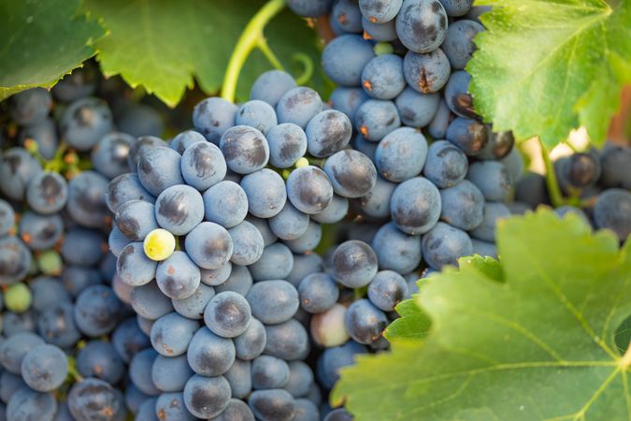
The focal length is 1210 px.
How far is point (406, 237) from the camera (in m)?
0.376
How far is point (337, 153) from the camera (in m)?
0.363
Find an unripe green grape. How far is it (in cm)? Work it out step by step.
Position in the image: (330, 326)
Edges: (323, 346), (337, 304)
Apparent size = √((337 - 323)² + (346 - 304)²) = 44 px
True size ≈ 1.4 cm
Distance from the camera = focal length · true size / apparent size = 1210 · 1.4 / 44 = 38.5 cm
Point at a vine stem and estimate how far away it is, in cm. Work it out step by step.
Position in the image: (552, 178)
Edges: (539, 138), (558, 206)
Apparent size = √((558 - 539)² + (206 - 138)²) = 71 px
True size ≈ 2.4 cm
Distance from the camera = focal length · true size / apparent size = 1210 · 2.4 / 71 = 40.9 cm
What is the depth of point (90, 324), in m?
0.390
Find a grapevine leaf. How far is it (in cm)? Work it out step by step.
Position in the image: (418, 316)
Edges: (386, 337), (492, 258)
Apparent size = √((492 - 386)² + (337 - 258)²) = 132 px
True size ≈ 3.9 cm
Distance from the camera = focal length · true size / apparent size = 1210 · 3.9 / 132 = 35.8 cm
